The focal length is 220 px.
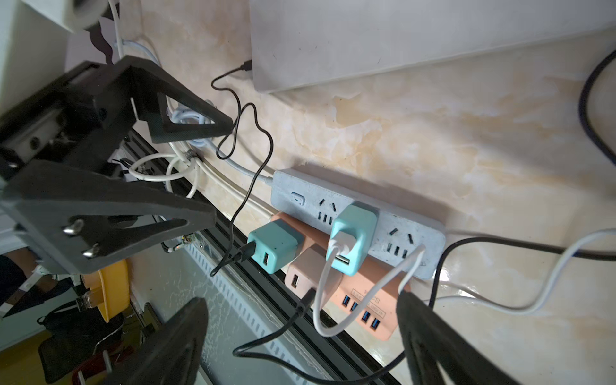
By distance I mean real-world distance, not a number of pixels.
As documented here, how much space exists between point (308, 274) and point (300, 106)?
0.169 meters

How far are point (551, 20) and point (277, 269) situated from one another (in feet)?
0.831

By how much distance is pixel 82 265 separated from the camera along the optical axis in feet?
0.396

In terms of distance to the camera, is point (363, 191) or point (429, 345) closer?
point (429, 345)

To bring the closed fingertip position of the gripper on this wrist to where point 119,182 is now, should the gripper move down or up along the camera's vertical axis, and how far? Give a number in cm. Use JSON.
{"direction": "up", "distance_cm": 5.3}

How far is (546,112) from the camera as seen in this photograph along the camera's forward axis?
5.72 inches

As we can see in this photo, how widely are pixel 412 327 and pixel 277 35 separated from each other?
0.863 feet

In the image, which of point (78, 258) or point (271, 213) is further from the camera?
point (271, 213)

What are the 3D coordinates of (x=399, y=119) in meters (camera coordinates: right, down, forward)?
(0.088, -0.057, 0.194)

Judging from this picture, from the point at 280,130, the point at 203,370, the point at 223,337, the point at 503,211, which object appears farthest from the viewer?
the point at 203,370

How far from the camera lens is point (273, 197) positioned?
25.8 centimetres

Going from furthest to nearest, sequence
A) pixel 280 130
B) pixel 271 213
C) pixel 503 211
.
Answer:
pixel 271 213 > pixel 280 130 > pixel 503 211

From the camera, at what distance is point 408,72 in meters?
0.184

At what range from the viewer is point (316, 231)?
0.244m

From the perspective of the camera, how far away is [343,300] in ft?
0.734

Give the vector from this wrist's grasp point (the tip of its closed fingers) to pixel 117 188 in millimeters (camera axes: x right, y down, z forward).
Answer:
(-92, -50, 12)

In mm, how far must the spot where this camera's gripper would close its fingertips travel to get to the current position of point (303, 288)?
99

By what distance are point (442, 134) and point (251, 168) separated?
0.228m

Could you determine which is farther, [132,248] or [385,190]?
[385,190]

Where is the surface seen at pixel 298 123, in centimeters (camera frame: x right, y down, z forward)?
(-0.4, -6.9, 25.3)

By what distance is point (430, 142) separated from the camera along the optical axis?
0.184 m

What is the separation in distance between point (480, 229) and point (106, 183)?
0.830 feet

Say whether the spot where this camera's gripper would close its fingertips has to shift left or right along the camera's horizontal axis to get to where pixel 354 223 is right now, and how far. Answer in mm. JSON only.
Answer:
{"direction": "right", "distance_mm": 38}

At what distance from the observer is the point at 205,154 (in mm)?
362

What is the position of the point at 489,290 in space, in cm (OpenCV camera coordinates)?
(15.5, 8.0, 17.8)

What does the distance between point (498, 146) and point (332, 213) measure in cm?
14.0

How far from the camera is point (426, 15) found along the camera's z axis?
16.1cm
